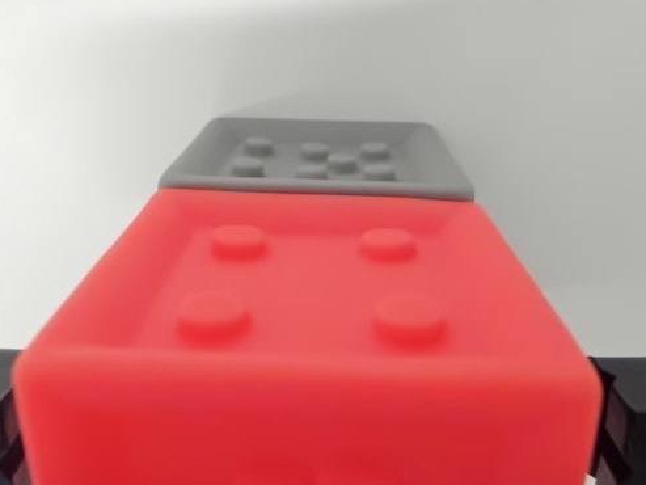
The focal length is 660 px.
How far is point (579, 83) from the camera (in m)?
0.159
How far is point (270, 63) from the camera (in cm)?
15.7
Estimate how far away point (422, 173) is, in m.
0.121
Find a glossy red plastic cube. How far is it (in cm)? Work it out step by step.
Pixel: (265, 350)
Edges: (28, 349), (578, 349)
Size in the image = 578 - 28 = 550 px
Physical size: about 5.3 cm
Distance from the camera = focal length * physical size / size in the image = 660 * 5.3 / 550 = 6.4 cm
